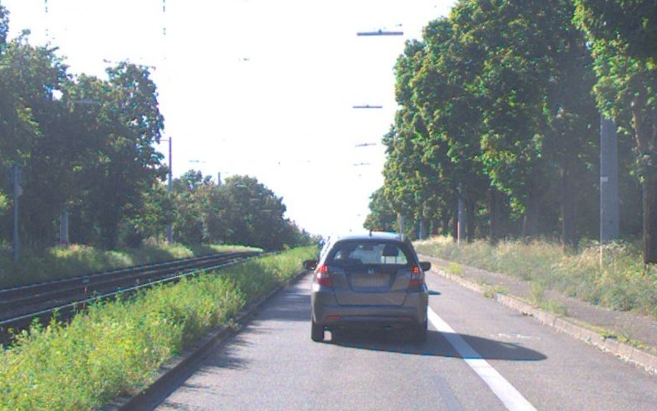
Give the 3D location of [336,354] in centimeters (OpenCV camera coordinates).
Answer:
(10, 178, 1705)

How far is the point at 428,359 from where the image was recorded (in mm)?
16462

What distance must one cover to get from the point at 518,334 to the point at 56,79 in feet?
205

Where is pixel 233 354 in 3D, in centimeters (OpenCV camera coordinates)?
(-119, 177, 1713)

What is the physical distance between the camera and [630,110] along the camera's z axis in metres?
31.8

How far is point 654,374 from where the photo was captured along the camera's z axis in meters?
15.4

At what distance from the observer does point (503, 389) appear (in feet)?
44.0

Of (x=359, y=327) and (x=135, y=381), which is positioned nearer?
(x=135, y=381)

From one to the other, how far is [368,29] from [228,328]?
28.1 m

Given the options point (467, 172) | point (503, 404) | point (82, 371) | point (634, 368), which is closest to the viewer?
point (82, 371)

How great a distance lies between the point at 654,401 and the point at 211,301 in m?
8.36

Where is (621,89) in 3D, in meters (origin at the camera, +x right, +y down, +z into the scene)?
(6.16, -2.31, 28.39)

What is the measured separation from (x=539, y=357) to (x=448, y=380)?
3.28 m

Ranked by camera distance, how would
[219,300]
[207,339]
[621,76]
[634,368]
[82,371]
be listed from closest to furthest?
1. [82,371]
2. [634,368]
3. [207,339]
4. [219,300]
5. [621,76]

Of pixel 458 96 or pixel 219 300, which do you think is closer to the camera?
pixel 219 300

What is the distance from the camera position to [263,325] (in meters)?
22.1

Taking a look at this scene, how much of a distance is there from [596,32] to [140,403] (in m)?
9.55

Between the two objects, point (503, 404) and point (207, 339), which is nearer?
point (503, 404)

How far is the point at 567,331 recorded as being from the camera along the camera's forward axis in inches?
887

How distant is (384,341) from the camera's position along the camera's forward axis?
1919 centimetres

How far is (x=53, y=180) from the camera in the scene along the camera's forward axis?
258 ft

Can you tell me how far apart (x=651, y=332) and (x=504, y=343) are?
233 centimetres

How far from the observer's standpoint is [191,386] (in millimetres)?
13488
